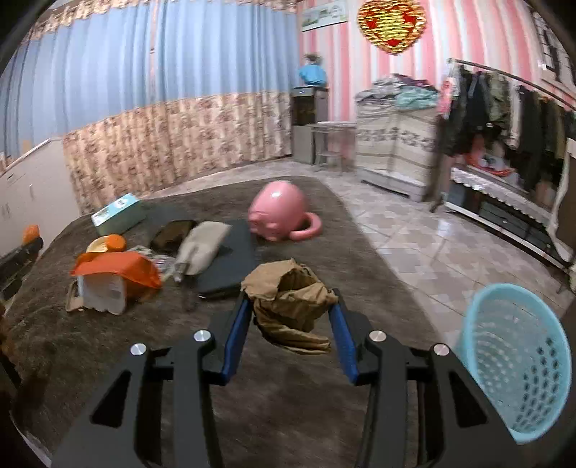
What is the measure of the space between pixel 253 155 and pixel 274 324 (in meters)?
2.852

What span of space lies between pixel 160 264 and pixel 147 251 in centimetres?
5.0

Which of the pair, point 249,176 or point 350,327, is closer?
point 350,327

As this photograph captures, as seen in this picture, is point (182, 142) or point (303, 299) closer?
point (303, 299)

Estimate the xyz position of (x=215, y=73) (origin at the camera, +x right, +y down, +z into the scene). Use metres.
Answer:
(-0.819, -1.819, 1.878)

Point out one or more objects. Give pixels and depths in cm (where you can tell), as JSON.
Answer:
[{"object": "crumpled brown paper bag", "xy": [292, 299], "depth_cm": 10.1}, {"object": "light blue perforated plastic basket", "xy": [518, 364]}, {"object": "dark shaggy rug", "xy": [108, 353]}]

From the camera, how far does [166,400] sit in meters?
0.127

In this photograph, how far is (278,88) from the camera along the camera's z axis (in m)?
2.400

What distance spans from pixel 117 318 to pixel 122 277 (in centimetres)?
5.4

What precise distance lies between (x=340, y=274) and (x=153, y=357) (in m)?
0.226

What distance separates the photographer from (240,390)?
0.144 metres

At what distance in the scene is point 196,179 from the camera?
7.689 ft

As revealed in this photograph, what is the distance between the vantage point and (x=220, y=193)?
1.498 feet

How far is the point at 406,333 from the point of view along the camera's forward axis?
0.179m

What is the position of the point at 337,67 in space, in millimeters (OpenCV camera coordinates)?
(599, -2070, 2088)

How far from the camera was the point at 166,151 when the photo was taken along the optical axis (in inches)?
77.53

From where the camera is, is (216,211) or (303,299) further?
(216,211)

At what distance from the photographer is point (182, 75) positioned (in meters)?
1.662
